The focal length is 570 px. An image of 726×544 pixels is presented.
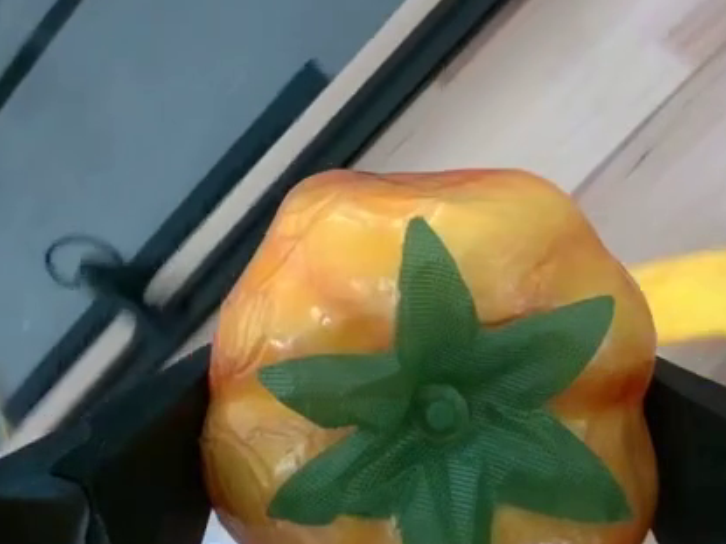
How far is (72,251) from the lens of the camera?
1.425 meters

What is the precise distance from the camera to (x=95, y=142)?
1432 millimetres

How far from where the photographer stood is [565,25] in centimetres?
28.7

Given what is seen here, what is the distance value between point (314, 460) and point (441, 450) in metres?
0.017

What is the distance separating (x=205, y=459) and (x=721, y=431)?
7.1 centimetres

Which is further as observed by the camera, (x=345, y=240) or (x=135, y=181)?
(x=135, y=181)

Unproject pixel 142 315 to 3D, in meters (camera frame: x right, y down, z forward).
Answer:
(-0.122, 0.024, 0.315)

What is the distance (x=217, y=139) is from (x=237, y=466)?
132.0 cm

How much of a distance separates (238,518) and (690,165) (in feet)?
0.869

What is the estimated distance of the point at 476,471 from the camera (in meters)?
0.075

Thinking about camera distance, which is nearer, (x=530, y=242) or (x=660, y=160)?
(x=530, y=242)

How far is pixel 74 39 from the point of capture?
1488mm

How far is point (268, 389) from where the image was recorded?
3.14 inches

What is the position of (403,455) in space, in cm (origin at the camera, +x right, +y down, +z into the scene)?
(0.5, 2.5, 7.5)

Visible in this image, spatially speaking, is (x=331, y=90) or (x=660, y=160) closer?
(x=660, y=160)

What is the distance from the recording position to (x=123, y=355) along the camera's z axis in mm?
333

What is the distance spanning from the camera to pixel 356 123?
0.997ft

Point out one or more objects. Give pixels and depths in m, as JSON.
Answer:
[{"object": "orange tomato", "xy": [432, 366], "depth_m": 0.076}]
